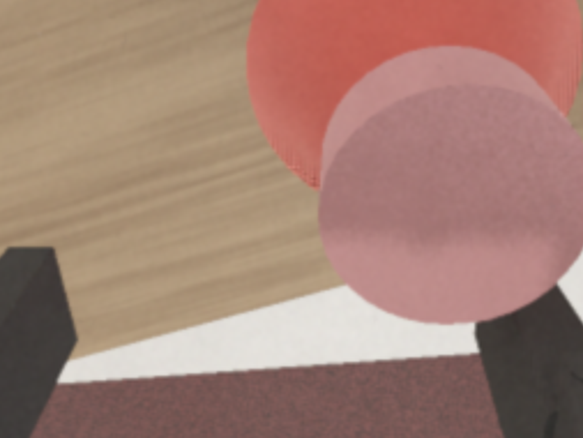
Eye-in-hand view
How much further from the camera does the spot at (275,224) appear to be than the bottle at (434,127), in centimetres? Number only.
19.3

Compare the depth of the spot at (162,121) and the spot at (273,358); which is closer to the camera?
spot at (162,121)

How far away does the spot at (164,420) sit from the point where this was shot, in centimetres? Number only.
131.2

